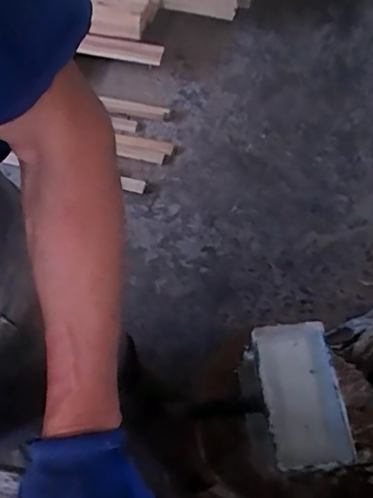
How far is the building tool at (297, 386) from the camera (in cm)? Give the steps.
Edges: (287, 324), (318, 468)
True span across the line of sight ≈ 19.9 cm
Span in the image = √((318 - 287)² + (468 - 324)²) = 147 px
Focal length ≈ 510 px
Depth = focal length × true span / span in the image = 510 × 19.9 / 147 = 69.0 cm
